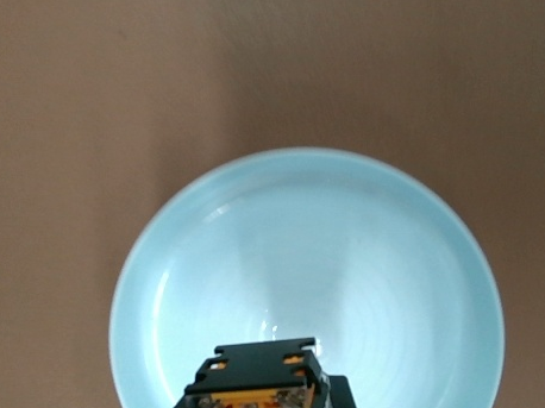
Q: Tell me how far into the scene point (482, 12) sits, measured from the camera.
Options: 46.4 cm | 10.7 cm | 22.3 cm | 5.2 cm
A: 22.3 cm
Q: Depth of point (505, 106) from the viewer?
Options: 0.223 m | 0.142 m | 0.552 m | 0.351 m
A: 0.223 m
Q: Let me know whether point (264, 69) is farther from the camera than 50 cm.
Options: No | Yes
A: No
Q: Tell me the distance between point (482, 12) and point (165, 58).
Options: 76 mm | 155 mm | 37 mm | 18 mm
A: 155 mm
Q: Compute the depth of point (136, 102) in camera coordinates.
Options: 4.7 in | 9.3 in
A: 9.3 in
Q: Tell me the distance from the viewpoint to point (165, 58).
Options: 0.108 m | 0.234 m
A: 0.234 m
